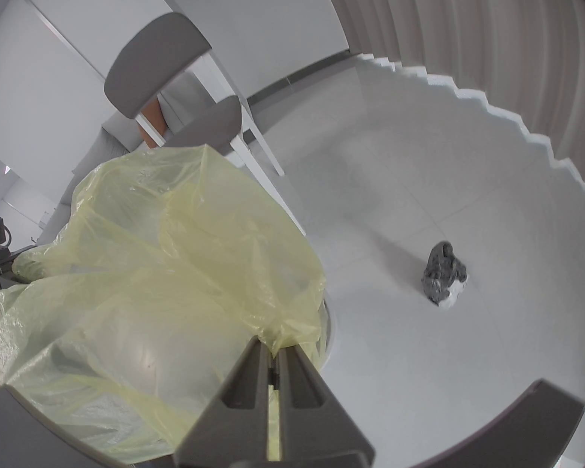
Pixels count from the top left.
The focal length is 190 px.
the camera and the spot at pixel (x=114, y=100) more than 30cm apart? (Y/N)
Answer: Y
What's the distance from my viewpoint to the spot at pixel (x=366, y=267)? Round it.
Answer: It's about 55cm away.
Is the separation between the spot at pixel (x=435, y=214) and the camera under 100cm? (Y/N)
Answer: Y
